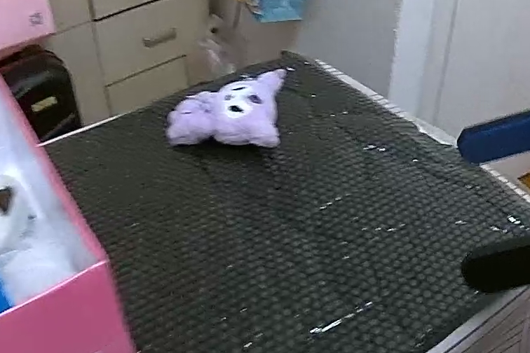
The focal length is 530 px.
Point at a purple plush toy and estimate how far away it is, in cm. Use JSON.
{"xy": [227, 119], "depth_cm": 44.8}
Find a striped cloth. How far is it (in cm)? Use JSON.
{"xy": [505, 338], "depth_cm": 36.7}
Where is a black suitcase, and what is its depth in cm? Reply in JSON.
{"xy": [40, 90], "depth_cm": 89.1}
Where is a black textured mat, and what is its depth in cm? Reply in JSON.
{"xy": [282, 254], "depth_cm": 37.9}
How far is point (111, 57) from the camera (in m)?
1.20
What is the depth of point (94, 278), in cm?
21.6
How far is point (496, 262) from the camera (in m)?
0.15
